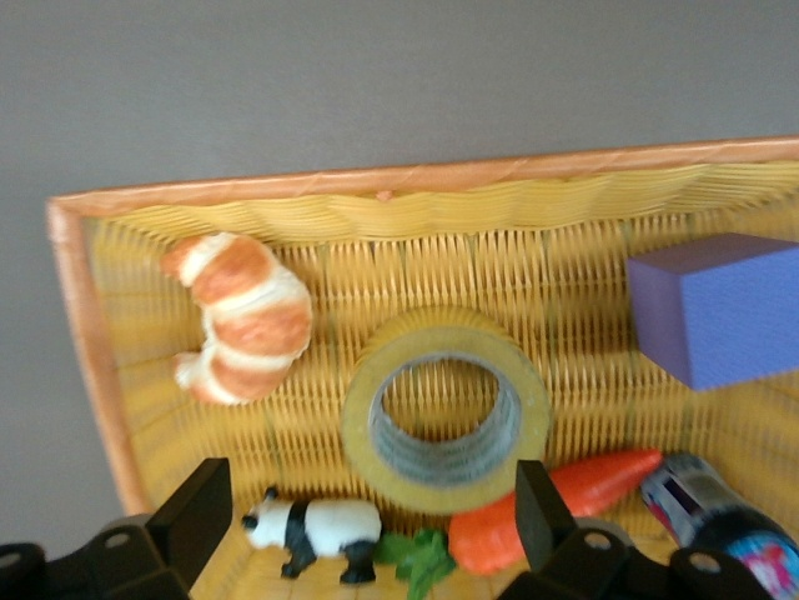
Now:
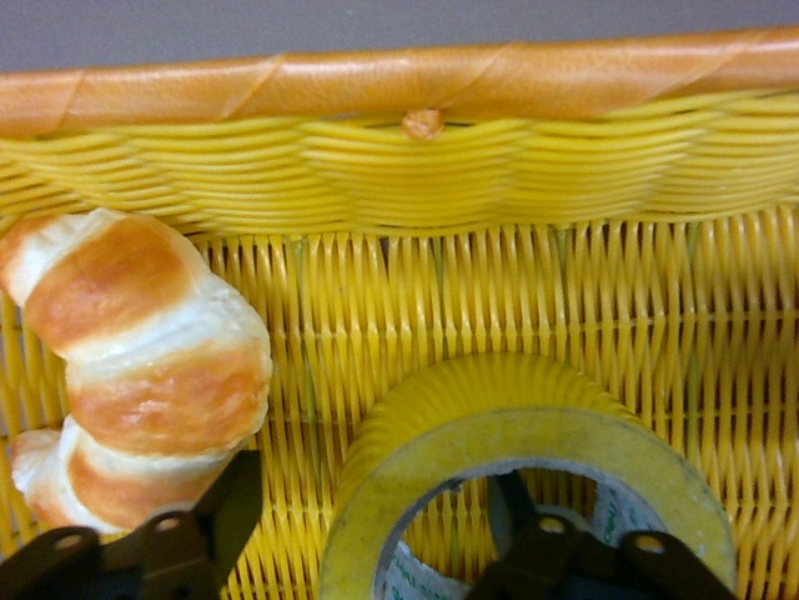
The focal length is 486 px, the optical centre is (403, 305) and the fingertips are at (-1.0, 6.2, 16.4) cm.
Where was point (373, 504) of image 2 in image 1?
[368, 376]
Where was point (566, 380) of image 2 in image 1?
[469, 316]
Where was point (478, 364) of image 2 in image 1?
[426, 312]
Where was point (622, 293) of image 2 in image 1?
[506, 270]
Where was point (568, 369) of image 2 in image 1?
[476, 313]
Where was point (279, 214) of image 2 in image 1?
[313, 231]
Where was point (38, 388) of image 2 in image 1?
[181, 331]
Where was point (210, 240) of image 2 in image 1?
[275, 245]
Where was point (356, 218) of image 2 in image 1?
[355, 232]
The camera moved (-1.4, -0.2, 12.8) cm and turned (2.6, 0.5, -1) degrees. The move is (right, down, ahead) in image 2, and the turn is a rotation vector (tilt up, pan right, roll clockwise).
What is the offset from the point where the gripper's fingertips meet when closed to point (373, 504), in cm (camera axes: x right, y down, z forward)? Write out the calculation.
Match in image 1: (368, 376)
Lens distortion: small
Corrected for the turn = (368, 376) rotated by (-2.6, -0.5, 1) degrees = (362, 398)
Parallax in y = 398 - 504 = -106 px
Pixels from centre = 398 - 305 = 93 px
Depth = (focal length * move down - pixels from centre * move ahead) / parallax = (486 * (-0.2) - 93 * 12.8) / (-106) = (-97.2 - 1190.4) / (-106) = -1287.6 / (-106) = 12.1 cm
Right of the camera = (x - centre x) * depth / focal length = (373 - 403) * 12.1 / 486 = -0.7 cm
Down from the camera = (y - centre y) * depth / focal length = (504 - 305) * 12.1 / 486 = 5.0 cm
From the fingertips = (right, down, depth) - fingertips = (-0.7, 5.0, 12.1) - (-1.0, 6.2, 16.4) = (0.3, -1.2, -4.3) cm
Between the fingers? maybe
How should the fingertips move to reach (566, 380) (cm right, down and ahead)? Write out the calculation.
Match in image 1: (469, 316)
Lens distortion: small
Corrected for the turn = (469, 316) rotated by (-2.6, -0.5, 1) degrees = (464, 339)
Parallax in x = 464 - 566 = -102 px
Pixels from centre = 464 - 403 = 61 px
Depth = (focal length * move right - pixels from centre * move ahead) / parallax = (486 * (-1.4) - 61 * 12.8) / (-102) = (-680.4 - 780.8) / (-102) = -1461.2 / (-102) = 14.3 cm
Right of the camera = (x - centre x) * depth / focal length = (566 - 403) * 14.3 / 486 = 4.8 cm
Down from the camera = (y - centre y) * depth / focal length = (380 - 305) * 14.3 / 486 = 2.2 cm
From the fingertips = (right, down, depth) - fingertips = (4.8, 2.2, 14.3) - (-1.0, 6.2, 16.4) = (5.8, -4.0, -2.1) cm
Between the fingers? no
